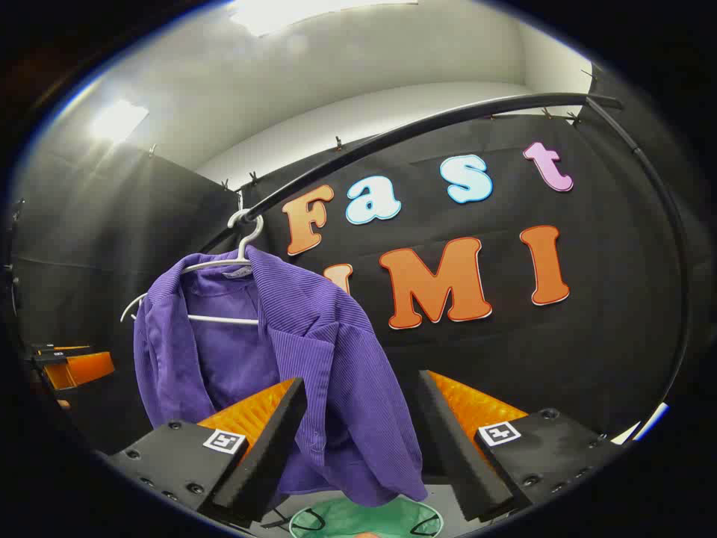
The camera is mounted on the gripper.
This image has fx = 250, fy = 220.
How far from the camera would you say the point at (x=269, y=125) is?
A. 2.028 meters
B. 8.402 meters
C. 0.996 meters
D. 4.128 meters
A
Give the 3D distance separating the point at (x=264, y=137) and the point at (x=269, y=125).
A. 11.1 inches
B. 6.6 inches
B
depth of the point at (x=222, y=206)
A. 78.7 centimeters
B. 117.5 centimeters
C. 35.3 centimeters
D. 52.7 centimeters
B
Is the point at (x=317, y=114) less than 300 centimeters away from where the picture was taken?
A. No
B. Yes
B
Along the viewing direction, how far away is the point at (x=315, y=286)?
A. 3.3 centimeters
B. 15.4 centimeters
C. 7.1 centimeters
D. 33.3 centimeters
D
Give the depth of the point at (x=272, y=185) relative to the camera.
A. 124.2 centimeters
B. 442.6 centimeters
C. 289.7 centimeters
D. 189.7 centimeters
A
